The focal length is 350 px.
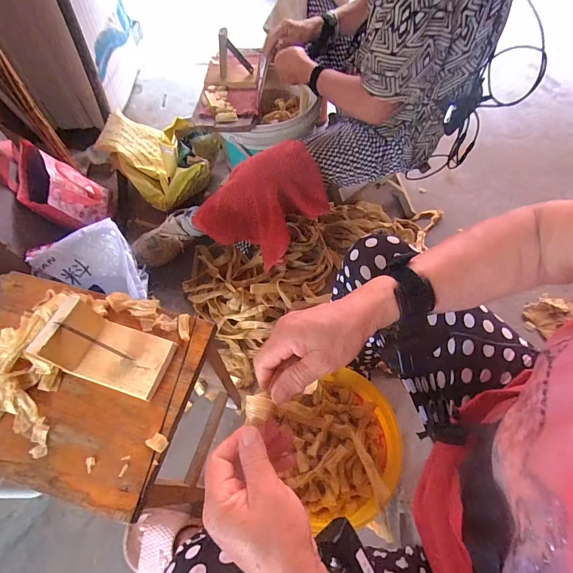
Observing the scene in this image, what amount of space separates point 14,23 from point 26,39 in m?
0.042

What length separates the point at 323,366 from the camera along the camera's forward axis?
0.990 ft

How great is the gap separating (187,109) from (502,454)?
1540 millimetres

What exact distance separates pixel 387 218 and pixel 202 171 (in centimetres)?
58.3

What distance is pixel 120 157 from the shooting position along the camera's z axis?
3.467 feet

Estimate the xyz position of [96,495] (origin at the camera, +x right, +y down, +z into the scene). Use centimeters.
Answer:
(-20.5, 22.5, 38.1)

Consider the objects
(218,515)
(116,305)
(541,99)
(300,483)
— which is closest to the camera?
(218,515)

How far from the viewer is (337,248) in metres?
1.114

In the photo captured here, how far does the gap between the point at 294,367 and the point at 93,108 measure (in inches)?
51.37

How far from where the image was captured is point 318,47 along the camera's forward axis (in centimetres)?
96.5

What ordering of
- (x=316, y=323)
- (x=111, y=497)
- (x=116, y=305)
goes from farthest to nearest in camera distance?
(x=116, y=305) → (x=111, y=497) → (x=316, y=323)

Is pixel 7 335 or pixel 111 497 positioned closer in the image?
pixel 111 497

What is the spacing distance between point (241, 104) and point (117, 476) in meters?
0.854

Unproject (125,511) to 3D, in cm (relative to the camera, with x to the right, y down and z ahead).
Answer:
(-16.9, 23.6, 37.2)

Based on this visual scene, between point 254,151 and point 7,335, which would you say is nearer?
point 7,335

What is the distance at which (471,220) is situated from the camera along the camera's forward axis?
3.775 ft

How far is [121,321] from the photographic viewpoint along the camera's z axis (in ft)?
1.584

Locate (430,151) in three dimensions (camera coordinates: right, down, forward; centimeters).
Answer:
(38.9, -36.4, 95.3)

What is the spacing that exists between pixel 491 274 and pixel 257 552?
12.01 inches

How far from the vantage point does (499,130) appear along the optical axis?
129.2 centimetres

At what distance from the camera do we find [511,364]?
42.6cm

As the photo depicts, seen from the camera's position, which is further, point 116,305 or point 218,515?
point 116,305

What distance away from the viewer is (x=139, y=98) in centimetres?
146.1
